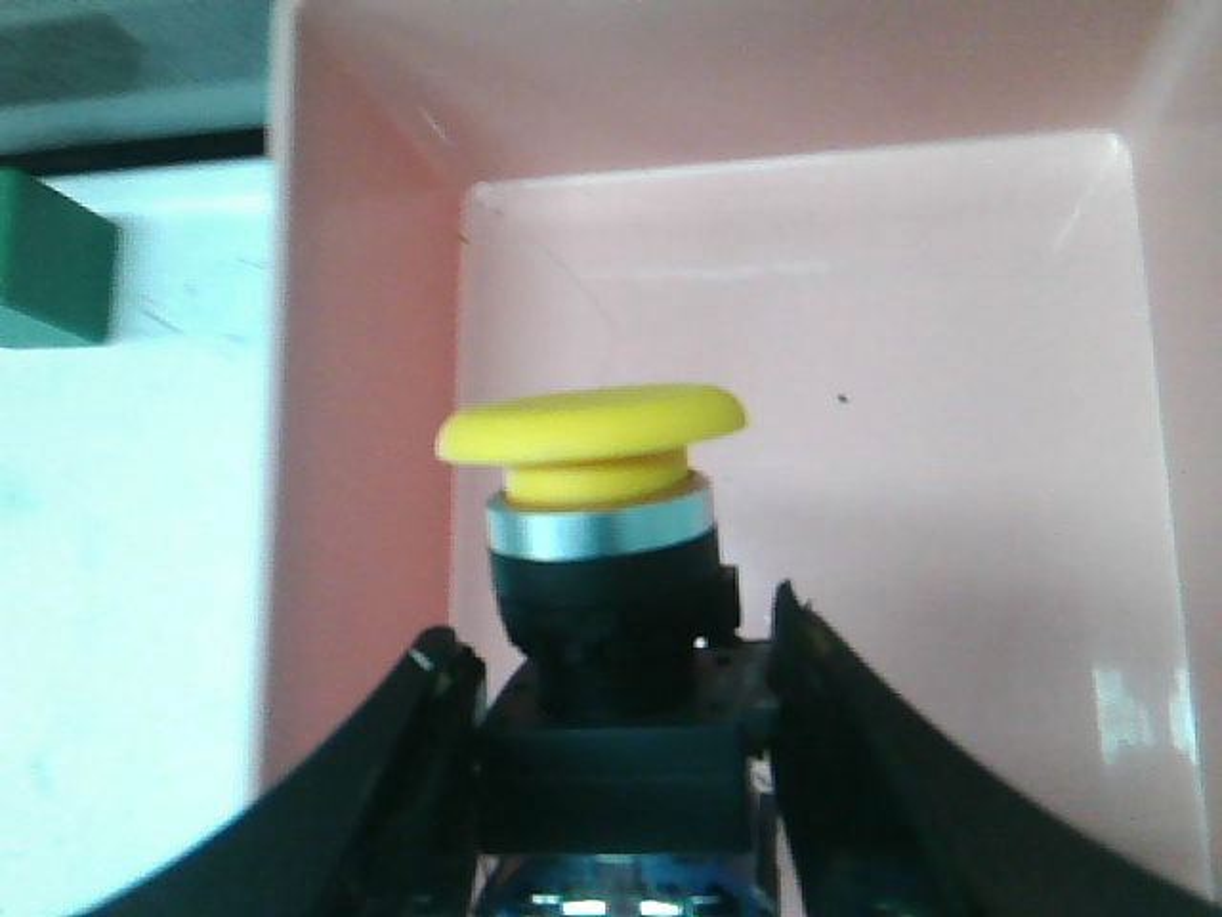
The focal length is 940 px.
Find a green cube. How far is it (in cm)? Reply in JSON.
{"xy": [58, 247], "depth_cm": 33.9}
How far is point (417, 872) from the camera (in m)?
0.085
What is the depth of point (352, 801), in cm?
7.7
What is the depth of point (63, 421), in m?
0.371
